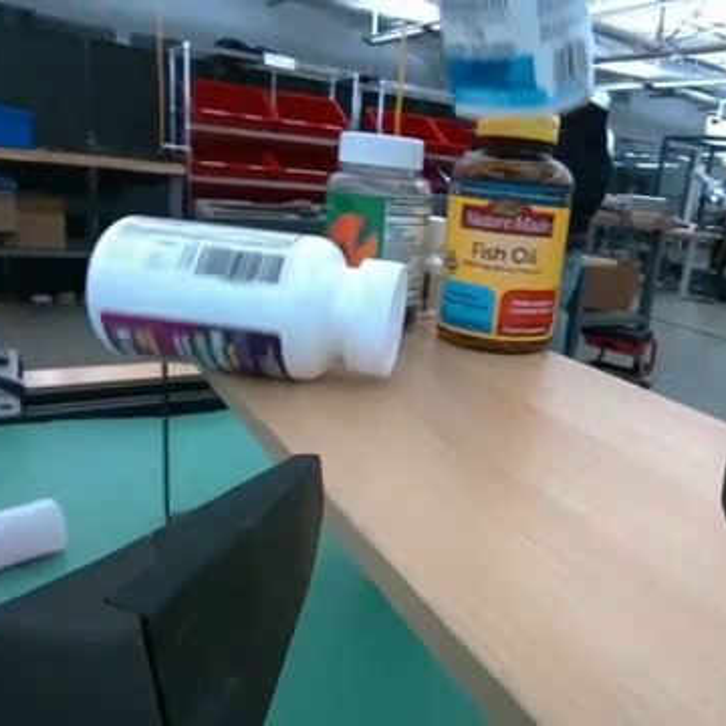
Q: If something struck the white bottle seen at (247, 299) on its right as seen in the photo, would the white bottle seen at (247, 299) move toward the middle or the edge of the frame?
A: the edge
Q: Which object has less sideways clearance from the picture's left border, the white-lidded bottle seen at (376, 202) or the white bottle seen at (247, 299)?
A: the white bottle
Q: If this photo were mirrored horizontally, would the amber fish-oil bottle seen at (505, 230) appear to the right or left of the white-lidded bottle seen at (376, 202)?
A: left
